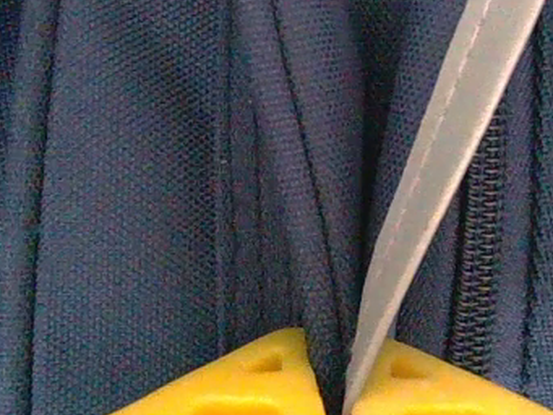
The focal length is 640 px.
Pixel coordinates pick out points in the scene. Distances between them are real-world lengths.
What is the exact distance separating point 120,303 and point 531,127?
0.069m

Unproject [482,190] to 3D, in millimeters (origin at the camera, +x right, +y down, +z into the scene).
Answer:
(29, -2, 88)

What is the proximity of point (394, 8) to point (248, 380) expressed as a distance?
54 millimetres

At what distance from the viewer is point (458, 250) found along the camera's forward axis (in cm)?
9.0

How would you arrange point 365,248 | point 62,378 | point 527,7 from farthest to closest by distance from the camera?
point 62,378
point 365,248
point 527,7

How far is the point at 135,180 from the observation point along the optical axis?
10.4 cm

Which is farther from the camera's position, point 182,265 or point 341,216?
point 182,265

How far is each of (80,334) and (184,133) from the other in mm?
37

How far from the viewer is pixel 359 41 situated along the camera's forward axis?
91 mm

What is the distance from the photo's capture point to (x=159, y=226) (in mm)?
105

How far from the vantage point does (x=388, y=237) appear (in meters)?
0.078

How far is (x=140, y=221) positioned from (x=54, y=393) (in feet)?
0.105

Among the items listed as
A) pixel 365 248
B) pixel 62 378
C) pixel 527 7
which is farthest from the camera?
pixel 62 378

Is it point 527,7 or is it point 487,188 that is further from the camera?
point 487,188

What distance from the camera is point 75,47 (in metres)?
0.101

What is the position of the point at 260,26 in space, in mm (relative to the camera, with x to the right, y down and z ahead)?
(-2, -23, 80)

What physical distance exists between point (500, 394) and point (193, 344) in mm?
52

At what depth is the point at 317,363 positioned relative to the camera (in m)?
0.082

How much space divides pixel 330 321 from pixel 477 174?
2.9 cm

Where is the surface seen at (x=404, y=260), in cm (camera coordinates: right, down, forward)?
(1.5, 0.6, 7.6)

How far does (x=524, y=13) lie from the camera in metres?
0.065

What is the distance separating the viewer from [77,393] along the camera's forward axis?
110 millimetres

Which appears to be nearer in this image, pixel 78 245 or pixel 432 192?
pixel 432 192
